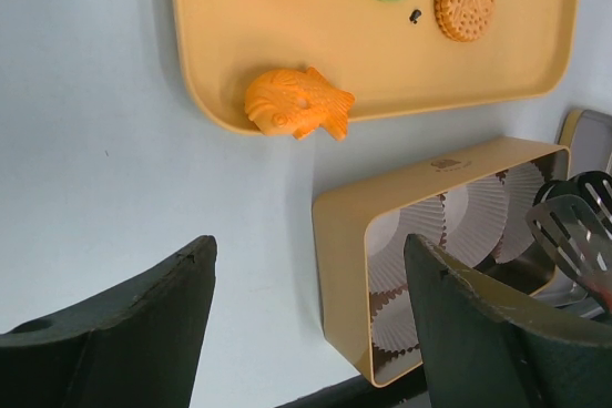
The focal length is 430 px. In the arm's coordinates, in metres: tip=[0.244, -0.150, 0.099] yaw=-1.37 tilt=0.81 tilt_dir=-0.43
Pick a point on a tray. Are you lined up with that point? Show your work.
Tray: at (212, 23)
Spot straight below the gripper: (217, 189)
Offset right in the image ≈ 0.001 m
Offset up in the image ≈ 0.080 m
Image right, in the arm's axes = (cos(yaw), sin(yaw)) = (cos(-1.37), sin(-1.37)) = (0.199, -0.980)
Image up, in the arm's axes = (-sin(yaw), cos(yaw)) = (0.980, 0.199)
Move = offset right * image right + offset up * image up = 0.001 * (0.199, -0.980) + 0.080 * (0.980, 0.199) = (0.079, 0.015) m
Target = tip + move = (0.244, -0.150) + (0.079, 0.015) = (0.323, -0.135) m
Distance to move = sqrt(0.079^2 + 0.015^2) = 0.080 m
Lined up (within 0.02 m)? 0.080 >= 0.02, so no
